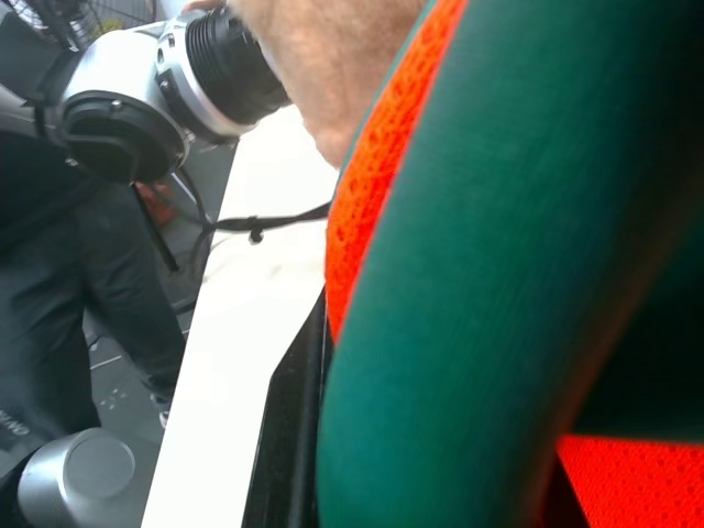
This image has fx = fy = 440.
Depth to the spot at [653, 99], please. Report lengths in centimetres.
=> 4.8 cm
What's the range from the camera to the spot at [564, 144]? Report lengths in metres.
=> 0.049 m
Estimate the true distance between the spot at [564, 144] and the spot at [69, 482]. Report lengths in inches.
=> 16.5 in
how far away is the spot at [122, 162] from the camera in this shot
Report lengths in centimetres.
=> 22.3 cm
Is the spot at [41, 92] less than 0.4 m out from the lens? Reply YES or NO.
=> YES
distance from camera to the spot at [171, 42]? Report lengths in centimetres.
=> 20.3 cm
